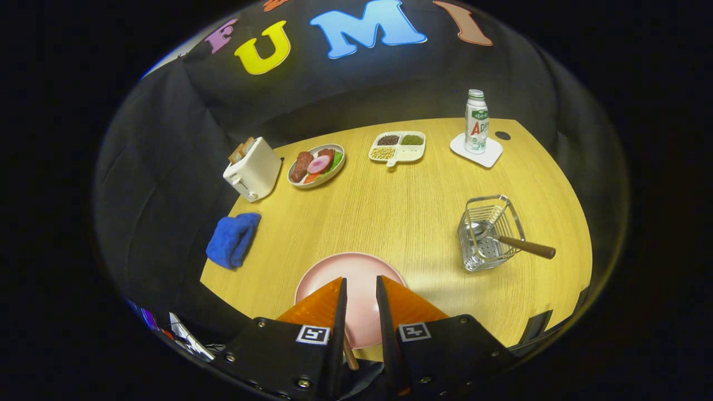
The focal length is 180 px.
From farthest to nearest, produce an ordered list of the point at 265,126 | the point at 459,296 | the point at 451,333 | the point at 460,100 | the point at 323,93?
the point at 265,126, the point at 323,93, the point at 460,100, the point at 459,296, the point at 451,333

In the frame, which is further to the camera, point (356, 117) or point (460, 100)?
point (356, 117)

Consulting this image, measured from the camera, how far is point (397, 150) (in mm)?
470

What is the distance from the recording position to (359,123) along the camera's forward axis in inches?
26.48

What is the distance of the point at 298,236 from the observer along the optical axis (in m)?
0.385

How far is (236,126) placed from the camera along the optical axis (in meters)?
0.740

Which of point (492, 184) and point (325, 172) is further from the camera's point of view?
point (325, 172)

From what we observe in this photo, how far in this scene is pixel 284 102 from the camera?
61.2 cm

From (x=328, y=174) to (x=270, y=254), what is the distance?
0.269m

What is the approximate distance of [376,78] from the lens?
487mm

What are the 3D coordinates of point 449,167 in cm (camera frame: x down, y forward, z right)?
(-11.0, 39.2, 21.3)

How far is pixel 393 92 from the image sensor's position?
1.723 feet

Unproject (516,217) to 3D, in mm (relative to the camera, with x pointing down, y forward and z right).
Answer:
(14, 170, 198)

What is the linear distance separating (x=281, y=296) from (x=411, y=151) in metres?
0.493

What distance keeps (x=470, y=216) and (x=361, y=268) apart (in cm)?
19.8

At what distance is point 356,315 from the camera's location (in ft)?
0.769

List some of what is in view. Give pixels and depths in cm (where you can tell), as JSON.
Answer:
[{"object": "pink plate", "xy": [357, 270], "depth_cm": 28.3}, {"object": "brown wooden handle", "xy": [350, 356]}, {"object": "wooden-handled utensil", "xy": [516, 243]}, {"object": "wire cutlery holder", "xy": [488, 230]}]

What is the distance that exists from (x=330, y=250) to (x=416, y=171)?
28.6 cm
